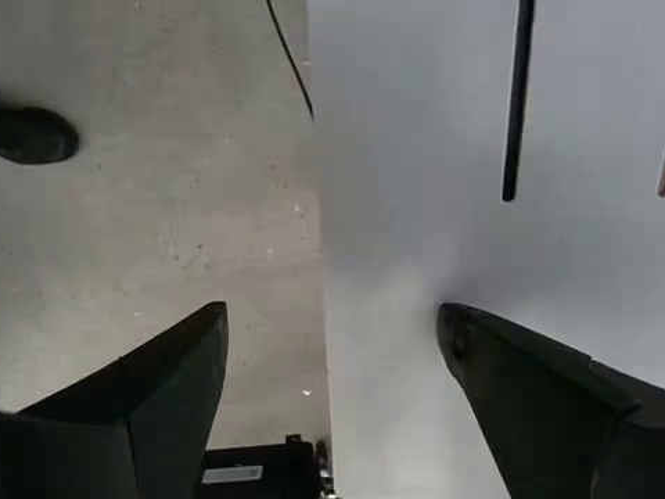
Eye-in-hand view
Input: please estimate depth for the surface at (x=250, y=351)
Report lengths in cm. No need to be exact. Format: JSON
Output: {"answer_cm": 107}
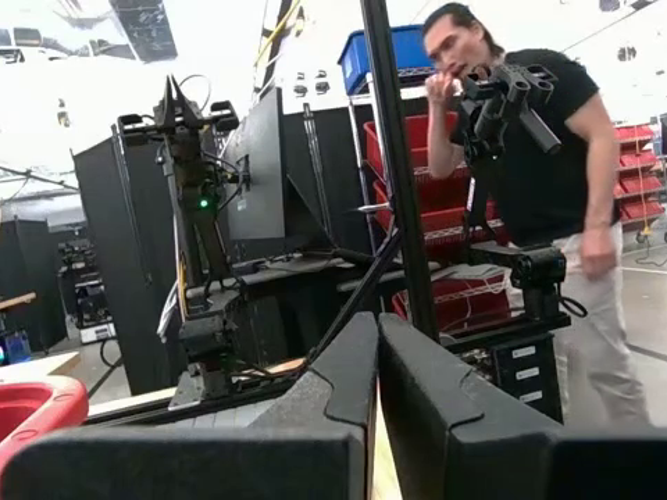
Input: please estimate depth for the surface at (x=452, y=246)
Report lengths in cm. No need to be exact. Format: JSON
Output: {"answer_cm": 234}
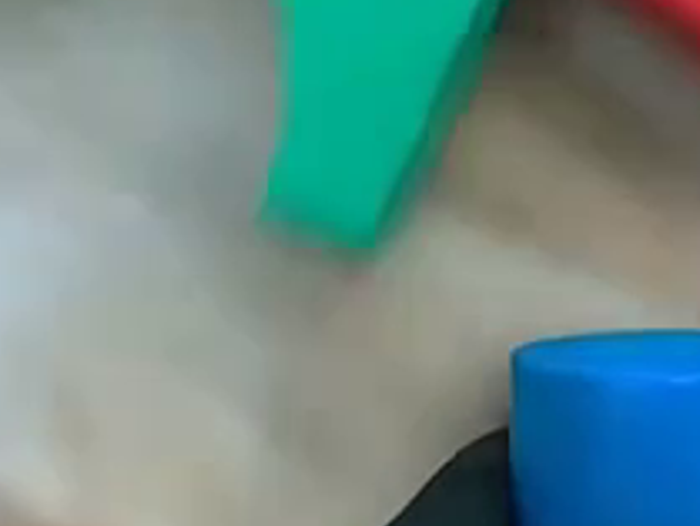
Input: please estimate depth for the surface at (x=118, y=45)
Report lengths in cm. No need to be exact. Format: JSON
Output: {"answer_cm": 10}
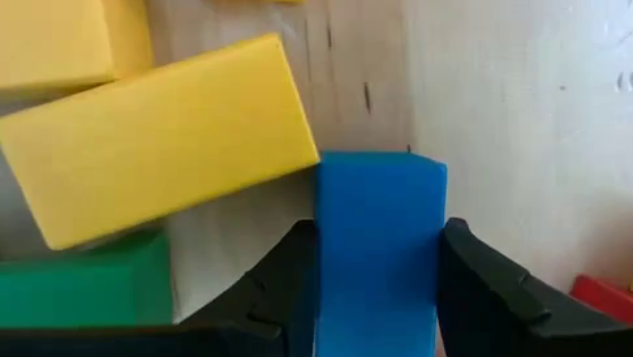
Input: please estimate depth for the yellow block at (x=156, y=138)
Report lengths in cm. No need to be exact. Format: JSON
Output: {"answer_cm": 9}
